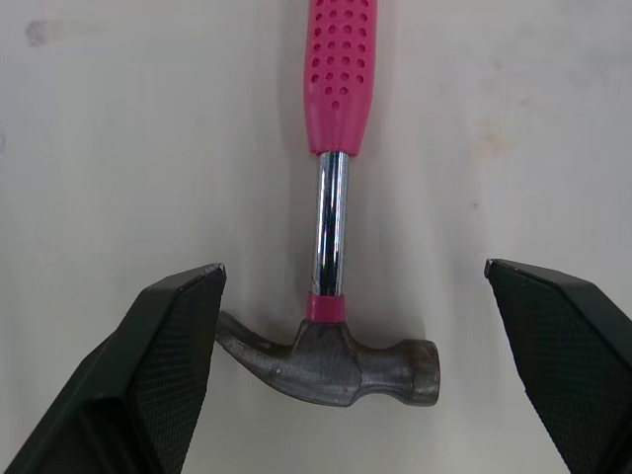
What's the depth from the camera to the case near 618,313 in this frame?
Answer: Not found.
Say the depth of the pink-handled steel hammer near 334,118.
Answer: Approx. 4.8 inches.
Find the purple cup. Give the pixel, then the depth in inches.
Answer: Purple cup not found.
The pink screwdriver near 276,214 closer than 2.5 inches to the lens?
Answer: Not in this picture.
